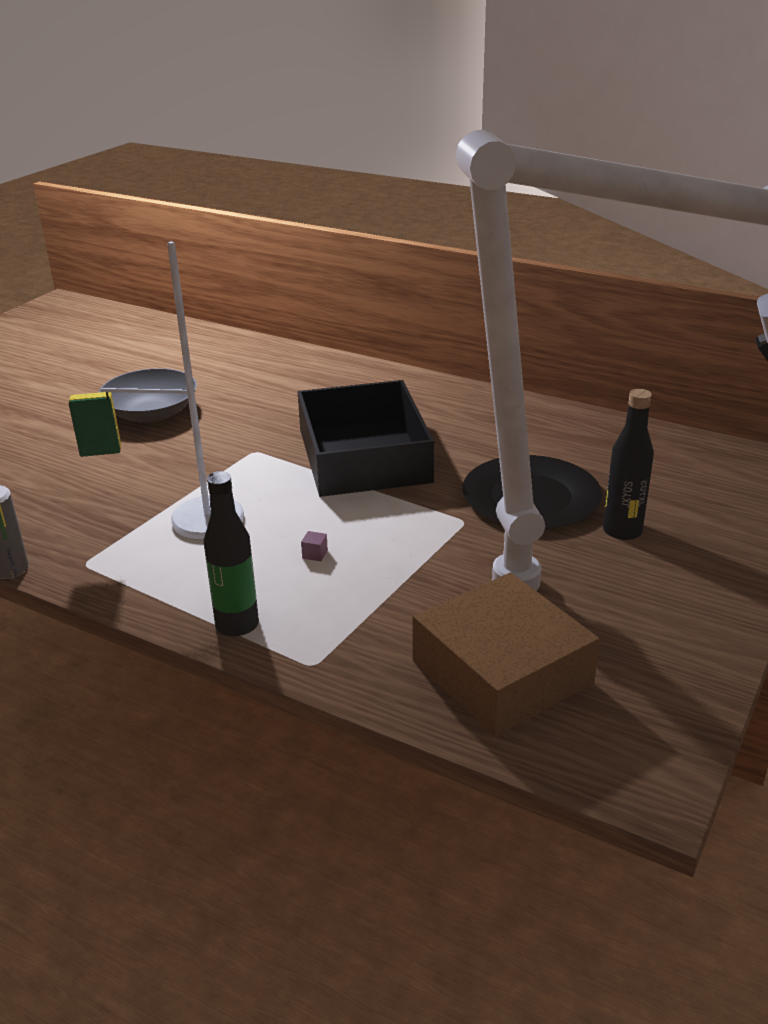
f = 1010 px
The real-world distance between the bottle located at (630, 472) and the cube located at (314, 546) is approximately 1.6 feet.
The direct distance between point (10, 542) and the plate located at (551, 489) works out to 2.7 feet.
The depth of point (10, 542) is 4.8 feet.
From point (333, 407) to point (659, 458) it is 1.9 feet.
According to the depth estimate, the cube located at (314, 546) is 4.9 feet from the camera.
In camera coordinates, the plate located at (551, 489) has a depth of 5.4 feet.
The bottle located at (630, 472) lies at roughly 4.8 feet from the camera.
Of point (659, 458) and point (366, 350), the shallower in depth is point (659, 458).
